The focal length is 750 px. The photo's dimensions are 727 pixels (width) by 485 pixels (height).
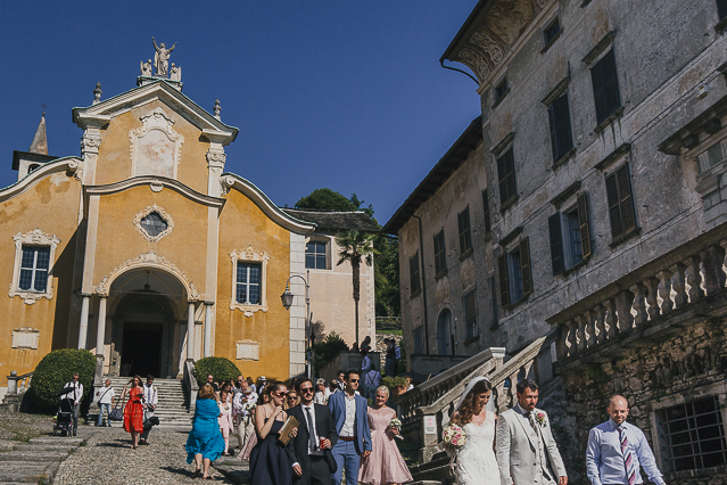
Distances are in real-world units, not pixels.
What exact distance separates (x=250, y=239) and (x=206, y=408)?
1806cm

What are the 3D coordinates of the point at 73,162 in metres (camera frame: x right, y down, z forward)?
(-11.52, -3.18, 29.50)

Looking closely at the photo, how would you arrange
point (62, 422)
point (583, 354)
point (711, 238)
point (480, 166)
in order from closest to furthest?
point (711, 238) → point (583, 354) → point (62, 422) → point (480, 166)

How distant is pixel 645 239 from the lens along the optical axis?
50.9ft

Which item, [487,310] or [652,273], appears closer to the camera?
[652,273]

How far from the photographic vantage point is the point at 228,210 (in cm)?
3060

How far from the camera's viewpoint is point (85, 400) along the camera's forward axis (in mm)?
24074

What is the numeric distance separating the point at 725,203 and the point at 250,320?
19426 millimetres

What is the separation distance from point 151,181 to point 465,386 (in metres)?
19.2

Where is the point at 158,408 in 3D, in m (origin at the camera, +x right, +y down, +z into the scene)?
(-6.47, 5.23, 23.34)

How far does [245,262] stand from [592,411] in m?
20.6

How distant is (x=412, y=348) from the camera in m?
30.5

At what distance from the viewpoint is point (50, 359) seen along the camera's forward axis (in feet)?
78.8

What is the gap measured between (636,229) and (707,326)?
6937 mm

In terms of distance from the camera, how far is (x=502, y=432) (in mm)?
7342

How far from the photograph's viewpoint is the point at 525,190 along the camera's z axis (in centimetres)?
2061

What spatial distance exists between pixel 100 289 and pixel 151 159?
633cm

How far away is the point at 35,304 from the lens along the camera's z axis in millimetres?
27311

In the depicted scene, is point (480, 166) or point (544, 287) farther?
point (480, 166)

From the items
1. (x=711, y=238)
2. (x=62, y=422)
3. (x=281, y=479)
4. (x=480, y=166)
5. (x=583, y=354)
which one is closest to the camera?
(x=281, y=479)

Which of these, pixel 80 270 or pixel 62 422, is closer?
pixel 62 422

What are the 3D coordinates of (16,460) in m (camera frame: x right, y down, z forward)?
(-6.01, 3.77, 12.67)

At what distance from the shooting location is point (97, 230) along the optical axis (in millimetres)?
27207
